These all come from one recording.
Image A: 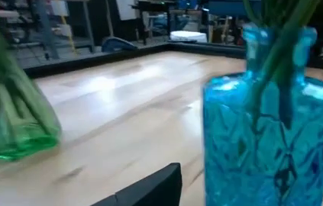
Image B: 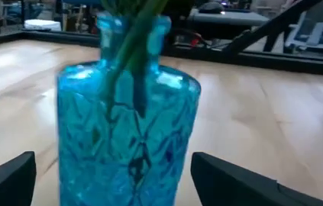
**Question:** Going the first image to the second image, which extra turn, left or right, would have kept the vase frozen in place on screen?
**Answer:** left

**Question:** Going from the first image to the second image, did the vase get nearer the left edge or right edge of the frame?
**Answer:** left edge

